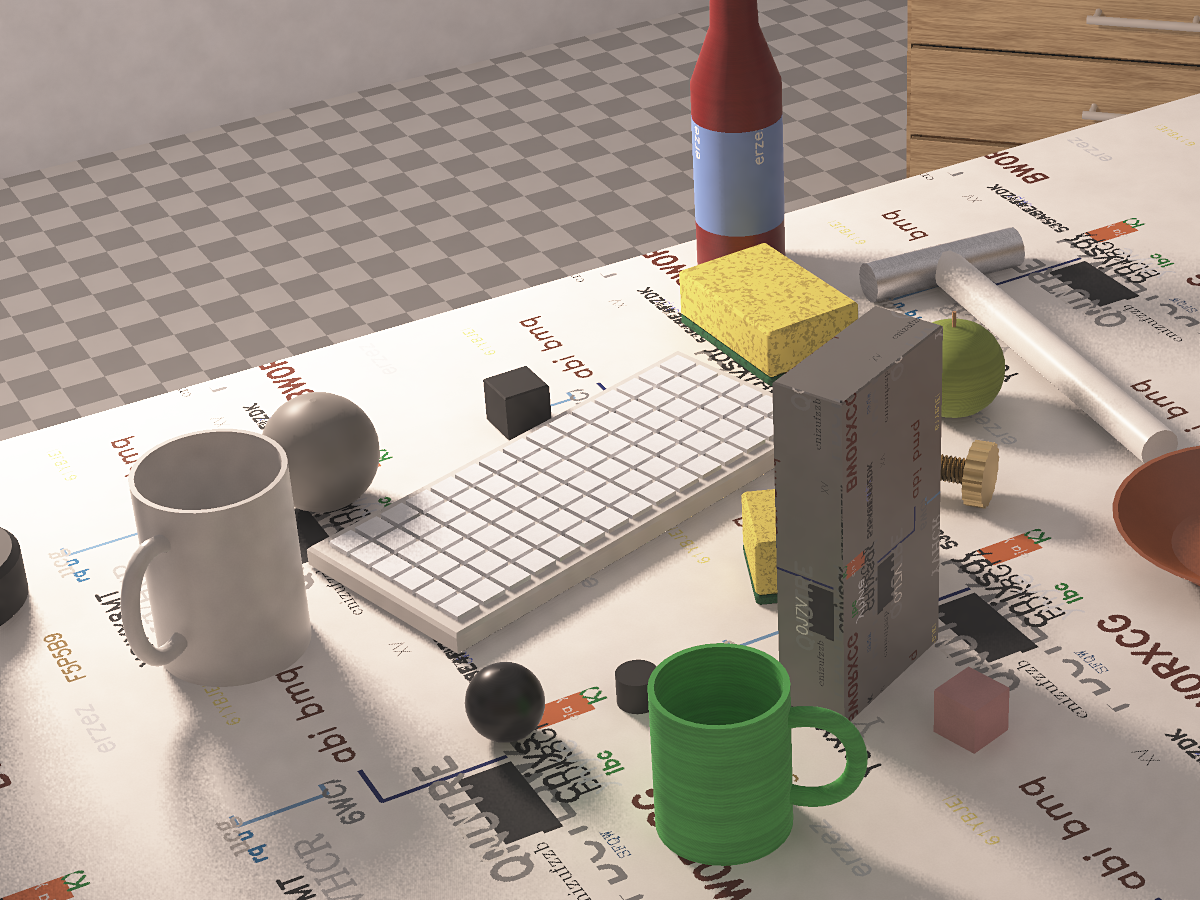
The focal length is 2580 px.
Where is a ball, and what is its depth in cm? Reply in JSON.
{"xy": [505, 702], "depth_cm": 130.4}
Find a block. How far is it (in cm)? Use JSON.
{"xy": [971, 709], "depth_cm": 128.8}
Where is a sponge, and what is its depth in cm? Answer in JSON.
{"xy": [762, 309], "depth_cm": 162.9}
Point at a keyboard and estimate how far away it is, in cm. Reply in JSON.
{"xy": [557, 501], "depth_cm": 149.1}
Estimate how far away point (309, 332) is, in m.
3.376
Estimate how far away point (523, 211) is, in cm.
364.5
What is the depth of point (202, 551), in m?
1.338
